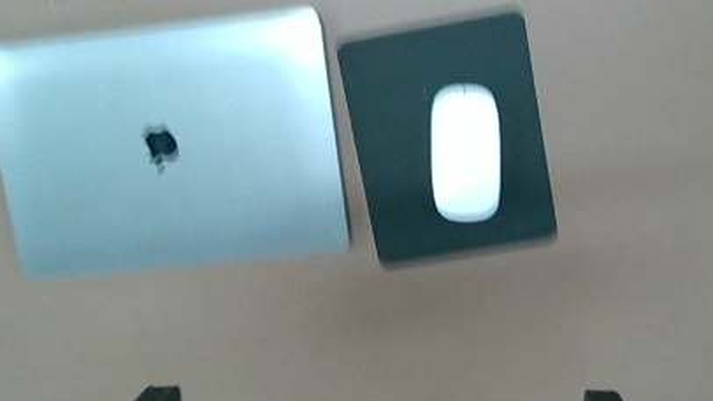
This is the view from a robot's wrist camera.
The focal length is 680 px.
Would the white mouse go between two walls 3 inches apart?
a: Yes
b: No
a
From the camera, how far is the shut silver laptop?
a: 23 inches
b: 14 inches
a
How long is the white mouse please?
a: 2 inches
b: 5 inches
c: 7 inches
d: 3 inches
b
